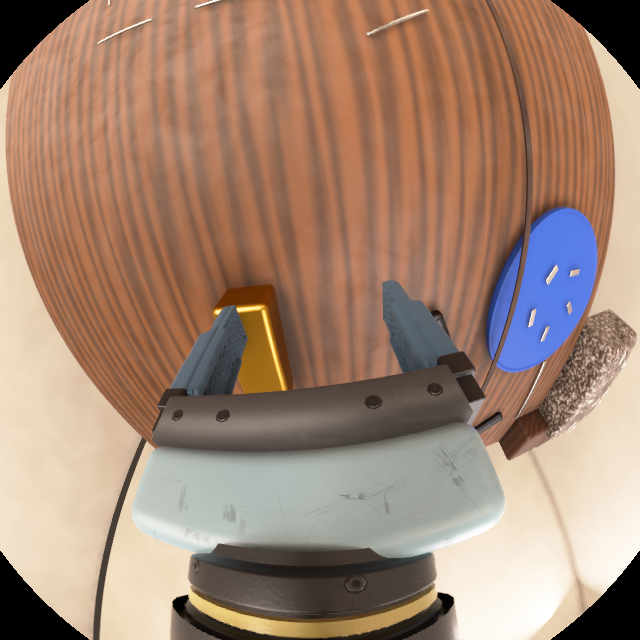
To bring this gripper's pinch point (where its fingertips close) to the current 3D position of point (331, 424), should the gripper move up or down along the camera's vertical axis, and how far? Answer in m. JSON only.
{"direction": "down", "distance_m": 0.032}

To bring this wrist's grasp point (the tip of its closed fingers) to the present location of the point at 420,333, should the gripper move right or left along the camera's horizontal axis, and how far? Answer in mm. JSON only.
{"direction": "right", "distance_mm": 49}

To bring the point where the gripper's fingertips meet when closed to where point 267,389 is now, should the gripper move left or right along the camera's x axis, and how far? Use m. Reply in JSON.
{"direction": "left", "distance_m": 0.047}

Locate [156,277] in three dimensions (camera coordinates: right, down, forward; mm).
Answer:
(-171, -44, 205)

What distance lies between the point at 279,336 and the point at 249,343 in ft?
0.102

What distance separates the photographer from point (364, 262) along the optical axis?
207 millimetres

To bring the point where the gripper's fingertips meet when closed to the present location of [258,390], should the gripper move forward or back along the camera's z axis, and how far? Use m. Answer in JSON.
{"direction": "forward", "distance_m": 0.076}

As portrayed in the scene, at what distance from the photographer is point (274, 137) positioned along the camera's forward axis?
0.479 feet

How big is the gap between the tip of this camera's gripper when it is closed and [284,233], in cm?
8.1

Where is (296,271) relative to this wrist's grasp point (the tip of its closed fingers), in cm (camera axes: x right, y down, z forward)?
(-1.5, -3.8, 5.7)

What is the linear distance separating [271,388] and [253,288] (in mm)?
100

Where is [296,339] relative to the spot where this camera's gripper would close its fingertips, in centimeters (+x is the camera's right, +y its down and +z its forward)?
(-1.9, 2.6, 9.8)

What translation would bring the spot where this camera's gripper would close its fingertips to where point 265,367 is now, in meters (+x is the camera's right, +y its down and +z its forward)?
(-0.044, 0.049, 0.058)

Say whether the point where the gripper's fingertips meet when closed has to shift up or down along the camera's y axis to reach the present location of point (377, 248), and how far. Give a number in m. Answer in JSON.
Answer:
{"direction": "up", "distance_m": 0.058}

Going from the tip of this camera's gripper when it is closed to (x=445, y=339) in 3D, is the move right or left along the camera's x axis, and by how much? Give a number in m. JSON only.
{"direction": "right", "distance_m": 0.058}

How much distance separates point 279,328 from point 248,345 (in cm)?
3.6

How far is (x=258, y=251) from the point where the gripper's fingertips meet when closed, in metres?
0.086

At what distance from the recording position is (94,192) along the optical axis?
0.472 ft

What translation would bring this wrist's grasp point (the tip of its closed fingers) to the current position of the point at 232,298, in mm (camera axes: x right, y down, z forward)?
(-68, -13, 39)

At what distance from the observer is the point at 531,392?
34.2cm
